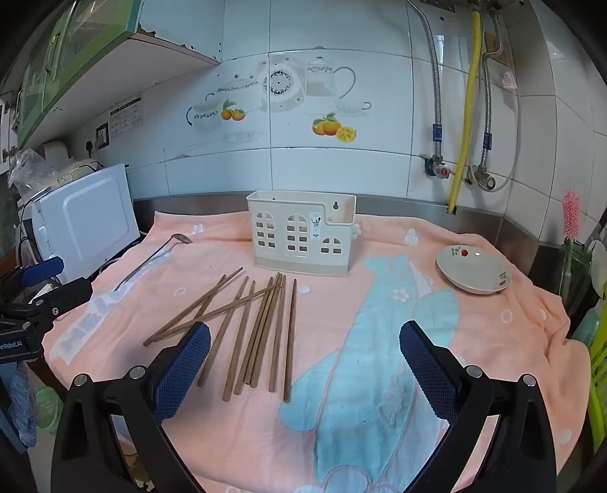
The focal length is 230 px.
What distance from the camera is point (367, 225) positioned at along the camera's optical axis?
0.53 meters

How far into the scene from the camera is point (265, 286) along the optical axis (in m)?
0.41

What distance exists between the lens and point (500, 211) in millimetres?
469

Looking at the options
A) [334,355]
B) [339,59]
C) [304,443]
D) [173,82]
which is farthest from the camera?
[173,82]

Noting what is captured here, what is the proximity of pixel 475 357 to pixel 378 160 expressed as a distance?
445mm

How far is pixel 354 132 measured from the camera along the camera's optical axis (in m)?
0.46

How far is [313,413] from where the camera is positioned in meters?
0.21

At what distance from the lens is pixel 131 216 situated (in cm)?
54.9

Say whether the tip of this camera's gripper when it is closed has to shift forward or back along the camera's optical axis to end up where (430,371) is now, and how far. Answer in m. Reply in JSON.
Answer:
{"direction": "back", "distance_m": 0.056}

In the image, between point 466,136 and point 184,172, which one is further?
point 184,172

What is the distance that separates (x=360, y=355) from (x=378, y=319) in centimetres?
7.7

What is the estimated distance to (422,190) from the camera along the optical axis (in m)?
0.50

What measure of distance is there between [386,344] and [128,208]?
717mm

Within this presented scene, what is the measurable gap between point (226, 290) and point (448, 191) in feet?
1.82

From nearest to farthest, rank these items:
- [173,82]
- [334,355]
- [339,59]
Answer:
[334,355], [339,59], [173,82]

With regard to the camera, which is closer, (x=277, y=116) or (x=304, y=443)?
(x=304, y=443)

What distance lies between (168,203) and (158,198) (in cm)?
4.7

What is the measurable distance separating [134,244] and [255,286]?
48.5 centimetres

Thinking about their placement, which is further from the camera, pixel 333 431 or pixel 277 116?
pixel 277 116

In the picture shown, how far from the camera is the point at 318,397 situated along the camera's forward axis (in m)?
0.23

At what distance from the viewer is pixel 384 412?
0.676ft

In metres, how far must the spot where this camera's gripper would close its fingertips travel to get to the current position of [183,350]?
0.07

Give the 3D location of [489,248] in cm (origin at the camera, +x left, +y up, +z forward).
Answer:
(-46.0, 2.4, 44.0)

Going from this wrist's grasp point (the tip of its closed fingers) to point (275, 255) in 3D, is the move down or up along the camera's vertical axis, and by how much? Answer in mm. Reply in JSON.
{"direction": "up", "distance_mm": 42}

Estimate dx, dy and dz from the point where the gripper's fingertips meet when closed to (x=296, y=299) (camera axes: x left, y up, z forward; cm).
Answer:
(1.2, -3.3, 25.6)

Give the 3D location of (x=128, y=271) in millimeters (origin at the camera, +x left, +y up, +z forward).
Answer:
(406, -31, 432)

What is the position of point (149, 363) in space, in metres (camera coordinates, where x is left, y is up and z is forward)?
(0.215, -0.148, 0.252)
